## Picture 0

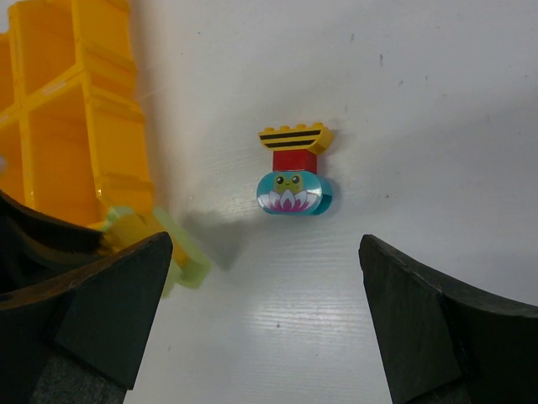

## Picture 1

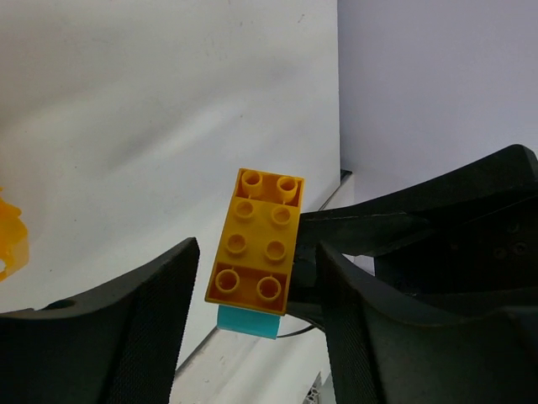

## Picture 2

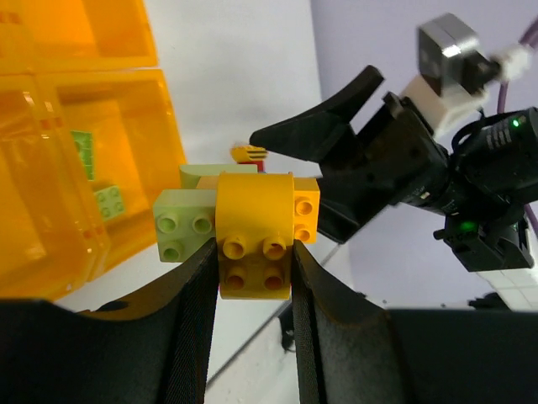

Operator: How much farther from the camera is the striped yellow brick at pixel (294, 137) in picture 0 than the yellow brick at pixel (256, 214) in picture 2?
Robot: 163 mm.
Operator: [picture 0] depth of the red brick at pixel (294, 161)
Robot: 291 mm.
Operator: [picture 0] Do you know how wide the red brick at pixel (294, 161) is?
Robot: 19 mm.
